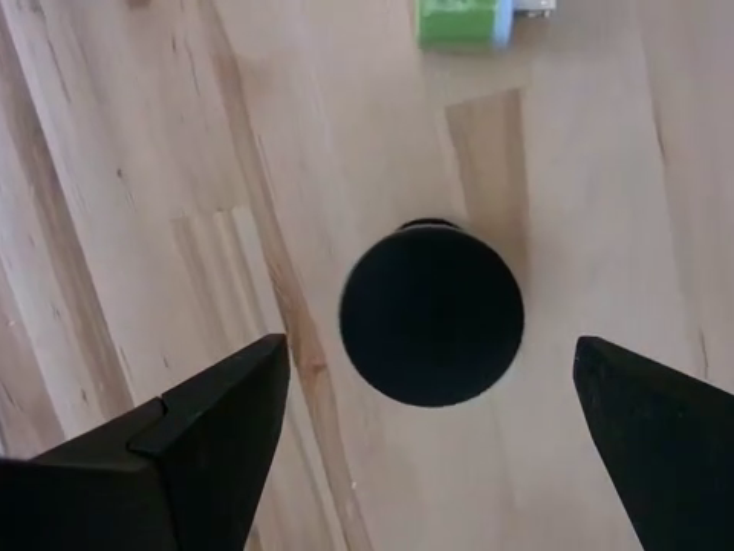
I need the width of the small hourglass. 46 mm
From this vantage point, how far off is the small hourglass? 123 mm
